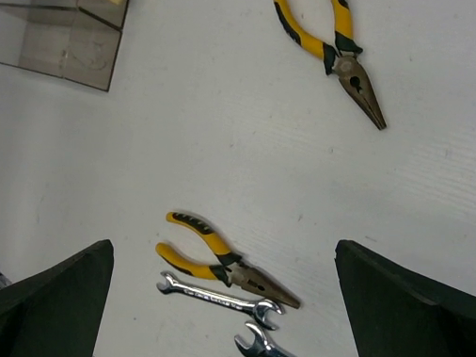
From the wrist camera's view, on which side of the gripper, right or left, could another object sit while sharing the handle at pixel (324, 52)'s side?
right
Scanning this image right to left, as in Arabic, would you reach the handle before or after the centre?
before
